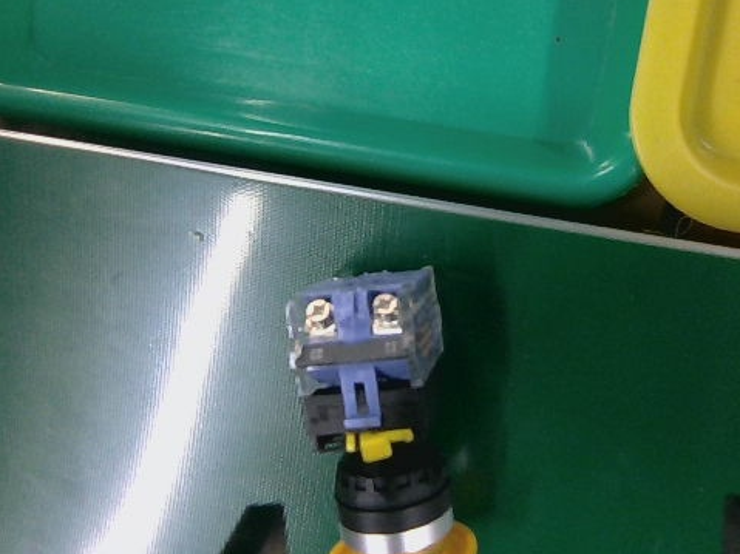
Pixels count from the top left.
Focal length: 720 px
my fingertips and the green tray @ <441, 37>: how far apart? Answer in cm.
16.2
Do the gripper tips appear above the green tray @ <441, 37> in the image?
no
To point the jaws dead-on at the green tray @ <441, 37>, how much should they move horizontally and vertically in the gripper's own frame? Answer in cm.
left 1.4 and up 12.4
